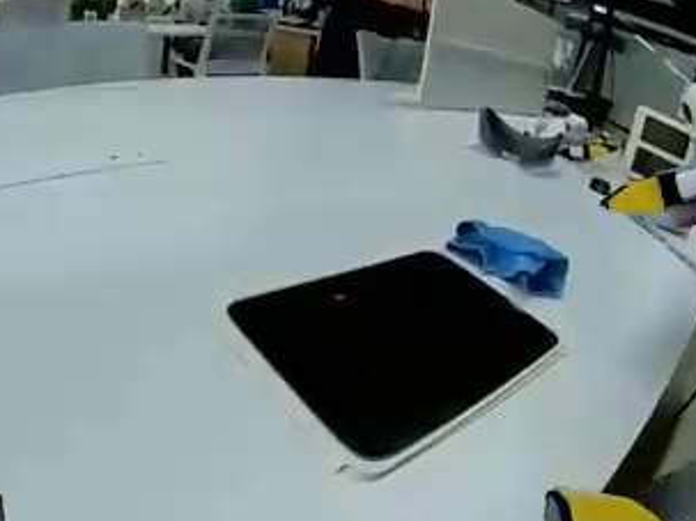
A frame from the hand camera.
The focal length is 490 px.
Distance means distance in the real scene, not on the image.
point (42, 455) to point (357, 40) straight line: 167.6cm
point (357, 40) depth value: 161.5cm
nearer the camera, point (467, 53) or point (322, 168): point (322, 168)
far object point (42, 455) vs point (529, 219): point (529, 219)
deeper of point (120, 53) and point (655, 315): point (120, 53)
